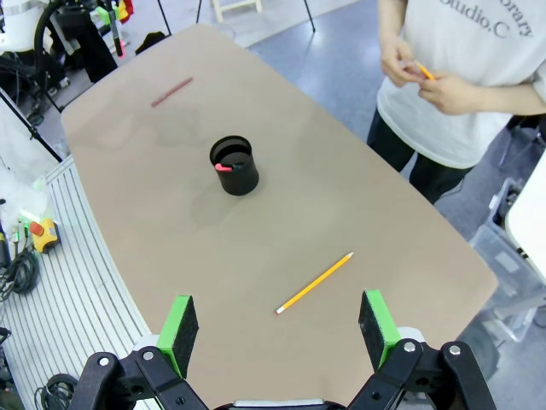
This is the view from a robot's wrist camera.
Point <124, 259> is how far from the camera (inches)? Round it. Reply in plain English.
Measured from the camera, point <124, 259> is 24 inches away.
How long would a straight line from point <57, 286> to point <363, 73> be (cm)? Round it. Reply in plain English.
The estimated distance from point <363, 73> to point <57, 286> is 221 centimetres.
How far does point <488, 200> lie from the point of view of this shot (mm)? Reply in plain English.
Seen from the camera, point <488, 200> lies at a depth of 1523 millimetres.
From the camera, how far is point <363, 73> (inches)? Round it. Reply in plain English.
Point <363, 73> appears at a camera distance of 80 inches.
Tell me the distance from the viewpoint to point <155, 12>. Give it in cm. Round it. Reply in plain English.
The distance from the camera to point <155, 12> is 271 centimetres.
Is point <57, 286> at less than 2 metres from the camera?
Yes.
